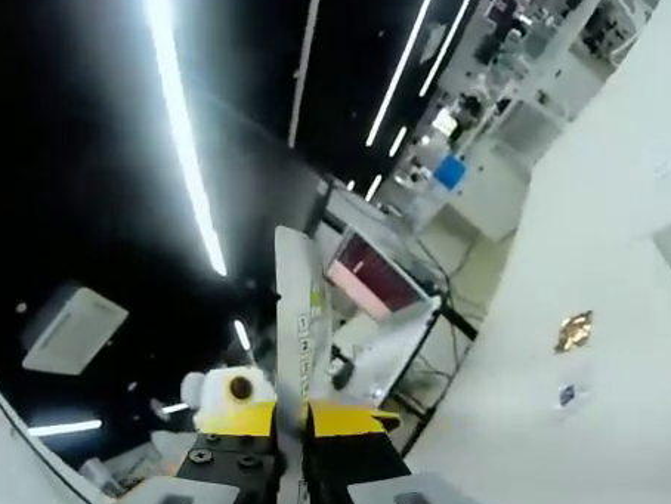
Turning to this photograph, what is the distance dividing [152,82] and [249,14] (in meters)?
1.02

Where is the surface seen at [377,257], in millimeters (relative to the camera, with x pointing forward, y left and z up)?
(660, -89, -12)

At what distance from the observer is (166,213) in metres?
2.42

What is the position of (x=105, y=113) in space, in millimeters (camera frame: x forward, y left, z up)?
(1438, 1403, 912)

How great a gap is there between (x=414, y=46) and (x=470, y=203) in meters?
3.04

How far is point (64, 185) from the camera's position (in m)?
1.48

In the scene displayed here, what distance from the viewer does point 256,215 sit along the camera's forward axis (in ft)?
2.60

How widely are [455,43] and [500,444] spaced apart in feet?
17.48

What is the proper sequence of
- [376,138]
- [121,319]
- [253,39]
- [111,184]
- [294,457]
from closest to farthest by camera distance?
[294,457] < [111,184] < [253,39] < [121,319] < [376,138]

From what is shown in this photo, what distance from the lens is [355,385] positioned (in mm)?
723

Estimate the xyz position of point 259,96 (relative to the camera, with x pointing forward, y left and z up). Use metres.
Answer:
(2.704, 0.690, 1.512)

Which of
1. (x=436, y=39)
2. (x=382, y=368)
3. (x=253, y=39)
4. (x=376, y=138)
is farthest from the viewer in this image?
(x=376, y=138)

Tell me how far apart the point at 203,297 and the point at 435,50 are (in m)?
5.14

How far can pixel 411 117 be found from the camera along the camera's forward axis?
16.314 ft

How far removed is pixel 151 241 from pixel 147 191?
55.6 cm

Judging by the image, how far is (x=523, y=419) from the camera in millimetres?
321

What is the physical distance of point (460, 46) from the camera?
3.87m

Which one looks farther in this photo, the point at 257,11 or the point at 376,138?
the point at 376,138

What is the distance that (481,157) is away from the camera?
2.50 meters

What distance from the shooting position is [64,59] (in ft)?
3.20

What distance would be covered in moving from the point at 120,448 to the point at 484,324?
5.37 meters

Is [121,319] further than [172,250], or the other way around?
[172,250]

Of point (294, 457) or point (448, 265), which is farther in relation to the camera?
point (448, 265)
